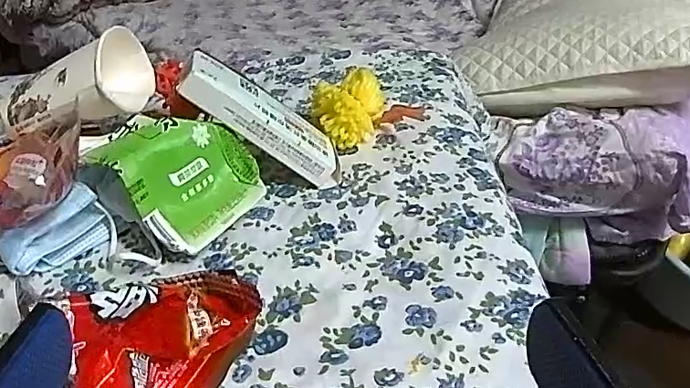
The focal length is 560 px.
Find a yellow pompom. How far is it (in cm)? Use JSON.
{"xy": [338, 114], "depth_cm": 36.4}
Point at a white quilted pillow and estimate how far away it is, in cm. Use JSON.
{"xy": [617, 31], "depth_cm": 54.5}
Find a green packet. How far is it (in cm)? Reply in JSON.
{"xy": [191, 175], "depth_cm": 28.8}
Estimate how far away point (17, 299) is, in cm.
25.8
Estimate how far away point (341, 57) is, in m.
0.500
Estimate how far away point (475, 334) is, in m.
0.232
